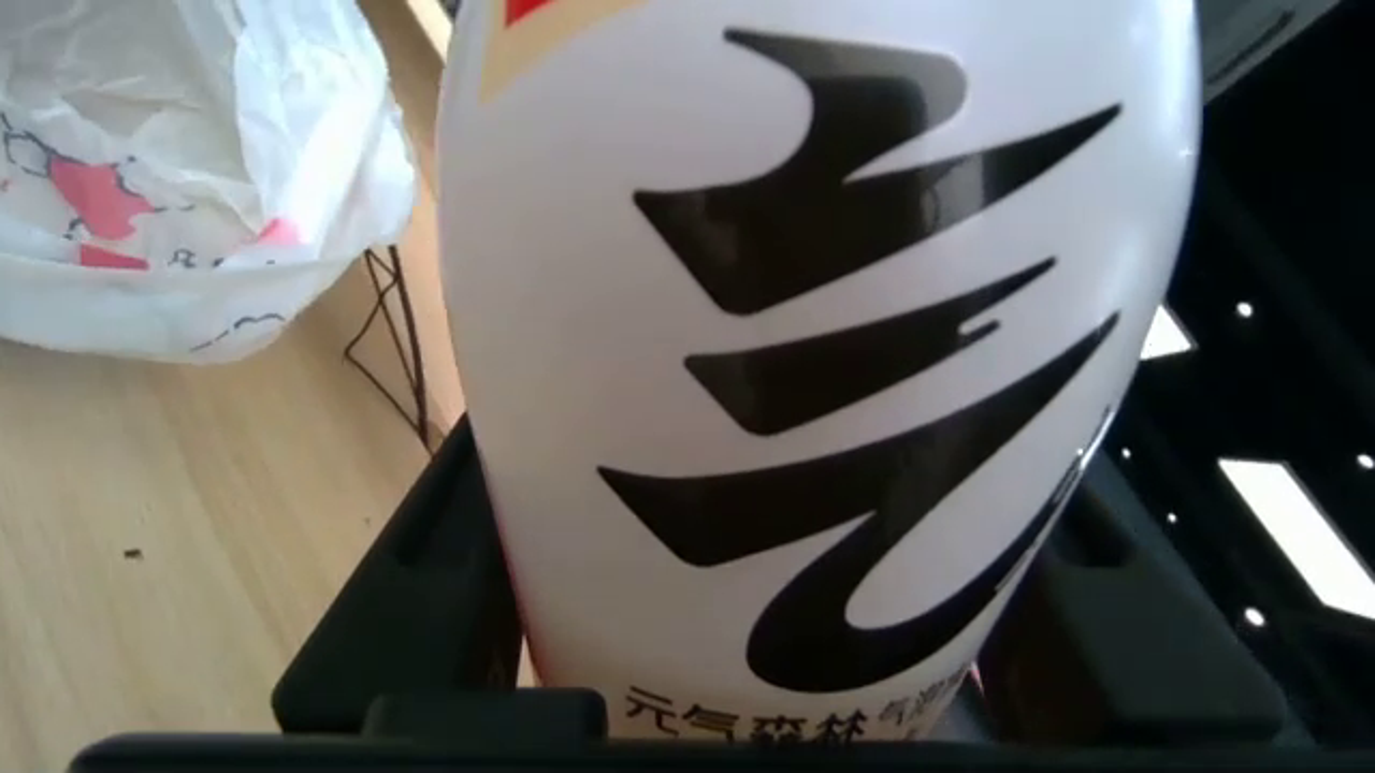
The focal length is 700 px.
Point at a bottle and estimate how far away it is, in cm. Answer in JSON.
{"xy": [813, 211], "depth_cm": 5.1}
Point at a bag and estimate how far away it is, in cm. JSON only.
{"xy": [207, 170], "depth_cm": 34.6}
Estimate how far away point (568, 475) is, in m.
0.065
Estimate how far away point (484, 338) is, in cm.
6.2
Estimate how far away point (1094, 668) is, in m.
0.067
